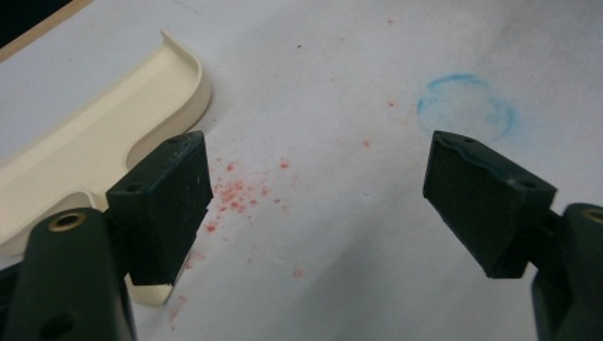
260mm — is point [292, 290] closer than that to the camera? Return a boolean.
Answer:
True
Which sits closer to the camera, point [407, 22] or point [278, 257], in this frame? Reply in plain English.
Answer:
It's point [278, 257].
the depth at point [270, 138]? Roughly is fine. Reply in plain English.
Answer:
It's about 181mm away.
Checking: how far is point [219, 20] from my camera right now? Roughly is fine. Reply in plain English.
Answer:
Maybe 259mm.
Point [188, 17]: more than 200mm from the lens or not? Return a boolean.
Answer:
True
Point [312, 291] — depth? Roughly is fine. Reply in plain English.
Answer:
About 133mm.
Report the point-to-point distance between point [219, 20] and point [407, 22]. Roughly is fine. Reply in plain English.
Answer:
About 152mm apart.
